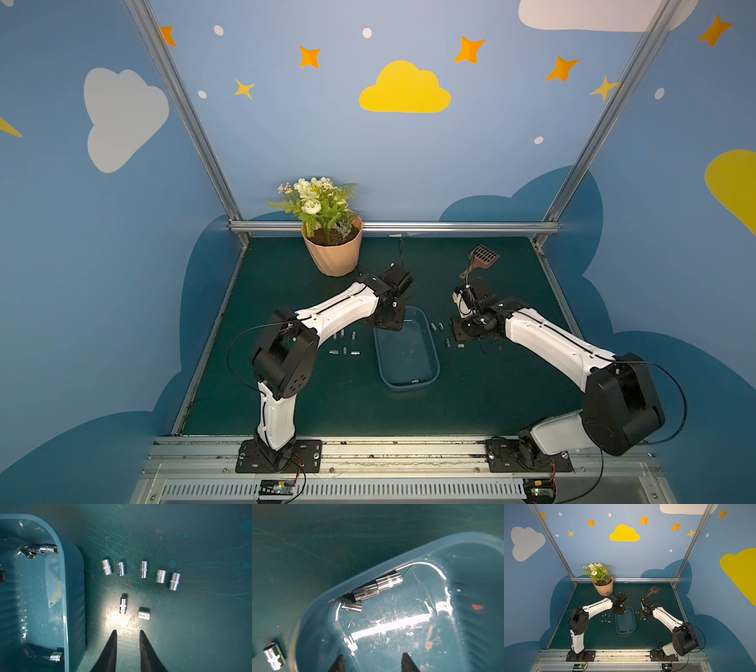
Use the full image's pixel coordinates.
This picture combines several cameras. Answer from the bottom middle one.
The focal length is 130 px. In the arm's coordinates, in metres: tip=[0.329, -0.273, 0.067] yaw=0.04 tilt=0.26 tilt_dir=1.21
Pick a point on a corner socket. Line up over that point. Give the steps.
Corner socket: at (351, 606)
Going straight down, the gripper lands at: (369, 616)
Offset right in the picture ≈ -0.018 m
Offset up in the picture ≈ 0.014 m
Picture right, in the arm's axes = (cos(yaw), sin(yaw)) = (cos(0.04), sin(0.04)) = (0.999, 0.040)
Picture up, in the arm's axes = (-sin(yaw), cos(yaw)) = (-0.040, 0.999)
Move = offset right · picture right + offset up · picture up = -0.018 · (0.999, 0.040) + 0.014 · (-0.040, 0.999) = (-0.019, 0.013) m
New position = tip + move = (0.329, -0.273) + (-0.019, 0.013) = (0.310, -0.260) m
Length of the move = √((-0.019)² + 0.013²) = 0.023 m
Lined up to begin with (within 0.02 m)? 0.023 ≥ 0.02, so no
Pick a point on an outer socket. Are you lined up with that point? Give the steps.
Outer socket: at (388, 582)
Going straight down, the gripper lands at: (369, 616)
Offset right in the picture ≈ 0.021 m
Offset up in the picture ≈ 0.037 m
Picture right, in the arm's axes = (cos(yaw), sin(yaw)) = (cos(0.04), sin(0.04)) = (0.999, 0.040)
Picture up, in the arm's axes = (-sin(yaw), cos(yaw)) = (-0.040, 0.999)
Move = offset right · picture right + offset up · picture up = 0.021 · (0.999, 0.040) + 0.037 · (-0.040, 0.999) = (0.019, 0.038) m
New position = tip + move = (0.329, -0.273) + (0.019, 0.038) = (0.348, -0.235) m
Length of the move = √(0.019² + 0.038²) = 0.042 m
Lined up (within 0.02 m)? 0.042 ≥ 0.02, so no
